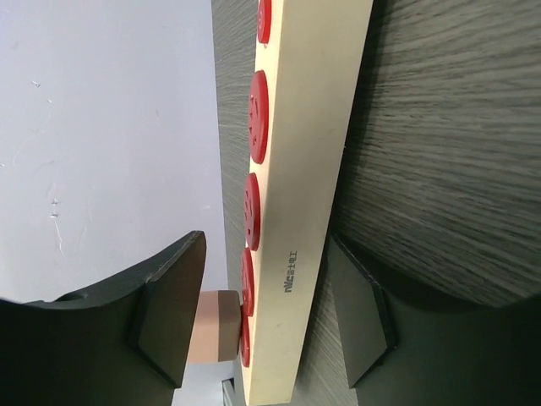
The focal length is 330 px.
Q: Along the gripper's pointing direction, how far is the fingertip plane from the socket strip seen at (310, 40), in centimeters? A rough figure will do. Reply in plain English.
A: The along-axis distance from the fingertips to the socket strip seen at (310, 40) works out to 2 centimeters.
